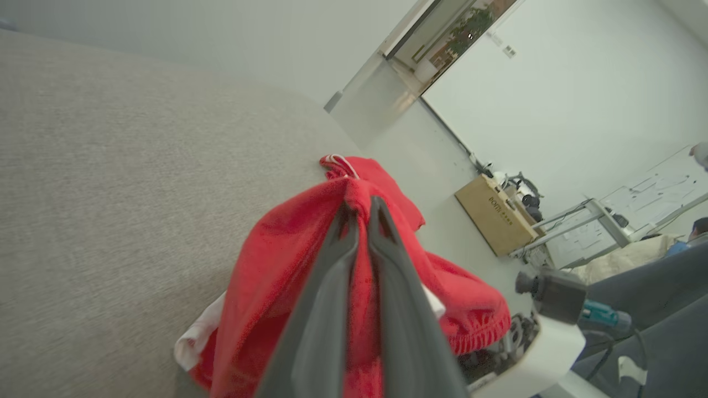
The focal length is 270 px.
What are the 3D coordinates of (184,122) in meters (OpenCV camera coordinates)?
(-0.178, -0.071, 0.281)

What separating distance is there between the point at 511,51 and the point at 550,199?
6.531 feet

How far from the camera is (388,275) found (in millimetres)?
70

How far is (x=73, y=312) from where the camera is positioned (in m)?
0.138

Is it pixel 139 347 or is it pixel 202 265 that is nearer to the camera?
pixel 139 347

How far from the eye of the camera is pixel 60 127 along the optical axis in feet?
0.625

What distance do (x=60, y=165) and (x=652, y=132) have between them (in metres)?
4.707

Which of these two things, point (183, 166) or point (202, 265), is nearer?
point (202, 265)

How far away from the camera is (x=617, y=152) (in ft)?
10.482

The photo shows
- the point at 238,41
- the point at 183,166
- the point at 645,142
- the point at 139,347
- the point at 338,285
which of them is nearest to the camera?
the point at 338,285

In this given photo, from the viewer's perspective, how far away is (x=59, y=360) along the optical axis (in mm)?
123

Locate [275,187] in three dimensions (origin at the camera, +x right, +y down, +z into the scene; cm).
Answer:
(-9.0, -0.3, 31.1)

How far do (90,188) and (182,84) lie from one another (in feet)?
0.643

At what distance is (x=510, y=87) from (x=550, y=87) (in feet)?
1.556

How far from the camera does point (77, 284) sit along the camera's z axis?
0.145 meters

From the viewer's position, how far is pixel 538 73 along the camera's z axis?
3.388m

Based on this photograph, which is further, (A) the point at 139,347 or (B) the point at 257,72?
(B) the point at 257,72

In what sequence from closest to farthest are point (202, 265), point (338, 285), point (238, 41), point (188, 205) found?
point (338, 285)
point (202, 265)
point (188, 205)
point (238, 41)

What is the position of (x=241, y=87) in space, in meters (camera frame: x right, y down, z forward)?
(-0.174, -0.161, 0.419)

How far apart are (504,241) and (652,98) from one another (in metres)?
2.967

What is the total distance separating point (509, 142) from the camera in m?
3.649

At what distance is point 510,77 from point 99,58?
412.8 cm

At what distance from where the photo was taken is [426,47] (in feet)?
12.989
